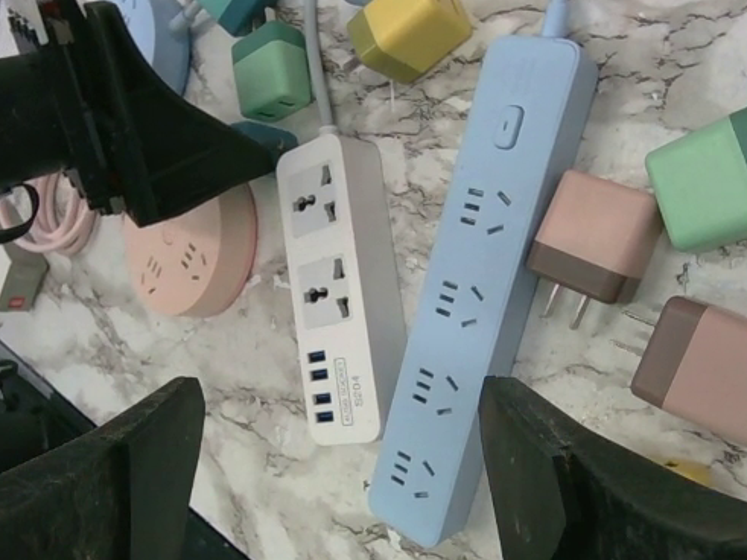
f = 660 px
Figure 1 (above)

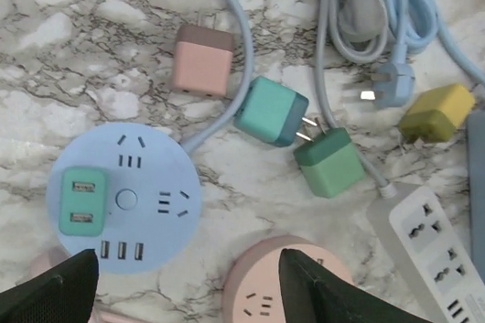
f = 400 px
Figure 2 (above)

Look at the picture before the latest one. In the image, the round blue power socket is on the left.
